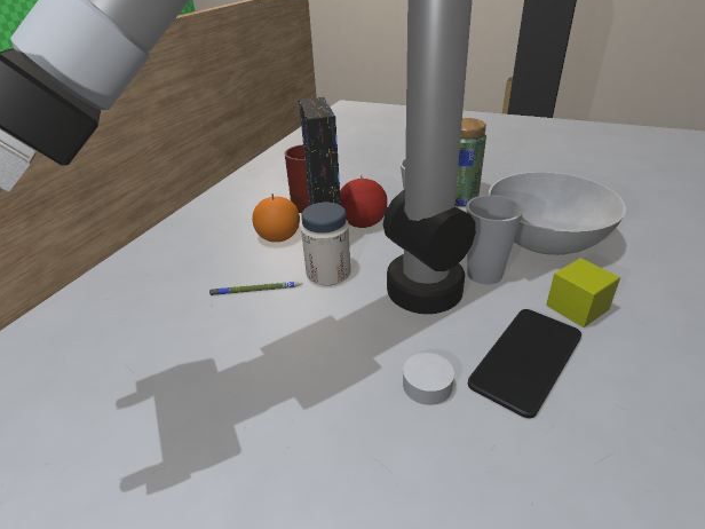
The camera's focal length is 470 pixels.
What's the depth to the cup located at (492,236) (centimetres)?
It's 57.2 centimeters away.

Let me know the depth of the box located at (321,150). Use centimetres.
It's roughly 60.6 centimeters from the lens.

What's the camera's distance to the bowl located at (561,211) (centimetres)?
73.5 centimeters from the camera.

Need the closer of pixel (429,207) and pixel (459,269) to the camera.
The nearer one is pixel (429,207).

